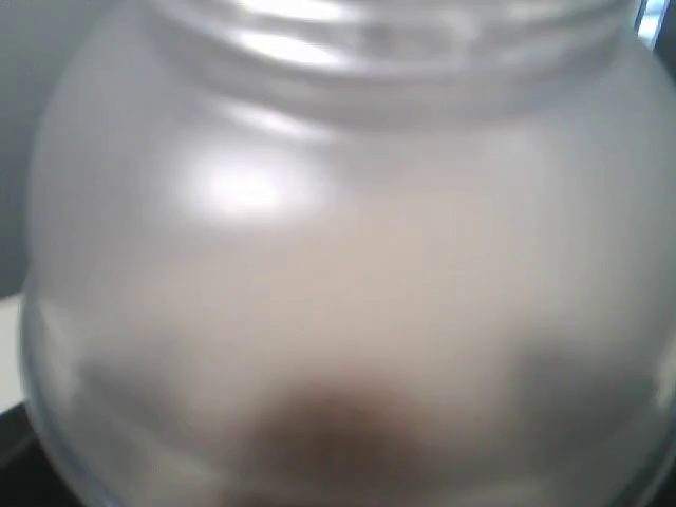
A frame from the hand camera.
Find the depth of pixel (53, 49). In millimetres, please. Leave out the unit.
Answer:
652
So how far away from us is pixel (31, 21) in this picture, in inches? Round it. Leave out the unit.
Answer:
25
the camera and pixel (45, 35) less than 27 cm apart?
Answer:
No.
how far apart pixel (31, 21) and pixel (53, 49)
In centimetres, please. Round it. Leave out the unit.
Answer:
4
